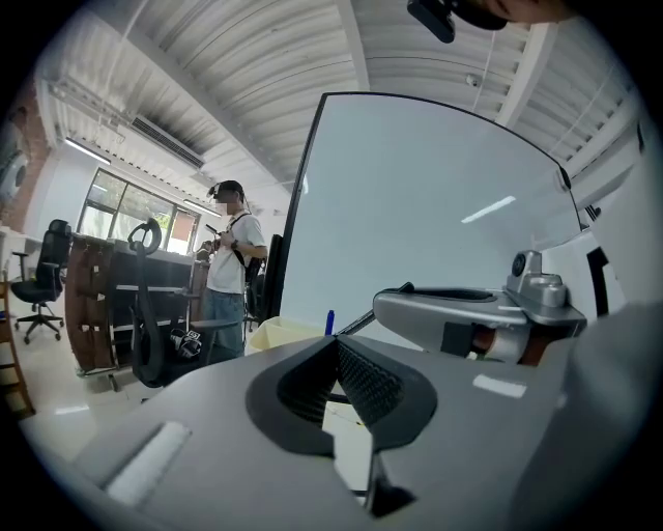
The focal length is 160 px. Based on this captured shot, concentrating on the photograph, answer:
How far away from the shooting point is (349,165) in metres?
0.334

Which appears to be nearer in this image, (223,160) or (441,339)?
(441,339)

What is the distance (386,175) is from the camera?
0.316 metres

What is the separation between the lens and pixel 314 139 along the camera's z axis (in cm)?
36.6

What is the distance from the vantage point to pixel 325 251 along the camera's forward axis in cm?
31.0

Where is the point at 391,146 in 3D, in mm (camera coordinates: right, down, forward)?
(149, -296, 327)

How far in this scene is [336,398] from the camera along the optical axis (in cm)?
25.0

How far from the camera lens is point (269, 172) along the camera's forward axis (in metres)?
2.406

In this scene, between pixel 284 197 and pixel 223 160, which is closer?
pixel 223 160

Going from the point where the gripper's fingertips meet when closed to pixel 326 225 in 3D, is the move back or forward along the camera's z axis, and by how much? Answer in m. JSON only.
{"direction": "forward", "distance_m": 0.208}

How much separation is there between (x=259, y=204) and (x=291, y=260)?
13.532 ft

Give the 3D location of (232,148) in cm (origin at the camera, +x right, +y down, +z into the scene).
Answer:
(-166.9, -192.9, 200.6)

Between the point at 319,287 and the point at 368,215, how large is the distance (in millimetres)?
177

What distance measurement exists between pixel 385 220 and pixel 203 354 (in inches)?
36.44

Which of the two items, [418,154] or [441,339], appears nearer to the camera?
[441,339]

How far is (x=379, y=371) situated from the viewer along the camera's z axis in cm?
6.3

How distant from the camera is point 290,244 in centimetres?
32.3

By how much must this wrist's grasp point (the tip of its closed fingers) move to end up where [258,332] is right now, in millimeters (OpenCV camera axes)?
(-128, 58, 118)

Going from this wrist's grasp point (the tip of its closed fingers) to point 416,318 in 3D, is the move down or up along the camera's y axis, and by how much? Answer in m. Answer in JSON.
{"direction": "up", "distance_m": 0.020}

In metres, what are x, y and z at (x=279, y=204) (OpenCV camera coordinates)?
(-1.336, -1.487, 3.695)

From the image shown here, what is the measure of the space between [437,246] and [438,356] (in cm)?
27.4

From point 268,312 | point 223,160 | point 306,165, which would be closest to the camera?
point 268,312

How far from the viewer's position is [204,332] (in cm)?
53.9

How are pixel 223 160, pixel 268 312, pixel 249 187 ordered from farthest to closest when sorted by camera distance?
pixel 249 187 > pixel 223 160 > pixel 268 312

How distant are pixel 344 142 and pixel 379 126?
122 mm

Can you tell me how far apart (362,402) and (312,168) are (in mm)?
424

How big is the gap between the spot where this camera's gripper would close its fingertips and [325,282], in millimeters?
192
